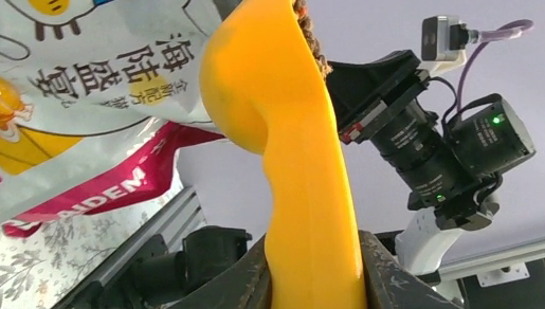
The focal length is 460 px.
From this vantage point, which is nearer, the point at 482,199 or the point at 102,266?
the point at 482,199

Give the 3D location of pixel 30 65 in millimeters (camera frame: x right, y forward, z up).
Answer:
(-153, 311, 56)

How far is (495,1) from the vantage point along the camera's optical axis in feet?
2.453

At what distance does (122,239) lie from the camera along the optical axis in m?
0.610

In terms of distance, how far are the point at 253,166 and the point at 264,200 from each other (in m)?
0.071

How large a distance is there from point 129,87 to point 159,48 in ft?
0.110

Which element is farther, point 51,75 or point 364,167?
point 364,167

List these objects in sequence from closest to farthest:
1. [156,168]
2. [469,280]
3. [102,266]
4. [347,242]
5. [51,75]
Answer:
[347,242], [51,75], [156,168], [102,266], [469,280]

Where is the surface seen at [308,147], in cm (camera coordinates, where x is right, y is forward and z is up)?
(1.0, 12.8, 0.2)

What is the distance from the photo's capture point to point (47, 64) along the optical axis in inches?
12.34

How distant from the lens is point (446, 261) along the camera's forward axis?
863 mm

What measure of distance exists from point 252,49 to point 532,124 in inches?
30.97

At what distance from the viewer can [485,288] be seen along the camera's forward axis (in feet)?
3.124

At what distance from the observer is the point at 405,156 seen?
42.2cm

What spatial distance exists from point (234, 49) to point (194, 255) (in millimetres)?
440

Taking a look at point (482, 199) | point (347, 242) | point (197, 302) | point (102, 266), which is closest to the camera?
point (197, 302)

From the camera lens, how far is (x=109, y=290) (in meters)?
0.535

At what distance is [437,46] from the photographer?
16.20 inches

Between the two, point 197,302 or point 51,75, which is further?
point 51,75

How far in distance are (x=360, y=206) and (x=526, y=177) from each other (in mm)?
319

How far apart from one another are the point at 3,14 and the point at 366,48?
613 mm

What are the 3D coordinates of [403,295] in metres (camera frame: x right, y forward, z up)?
(0.025, 0.083, -0.027)

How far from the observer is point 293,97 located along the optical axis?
0.471 feet
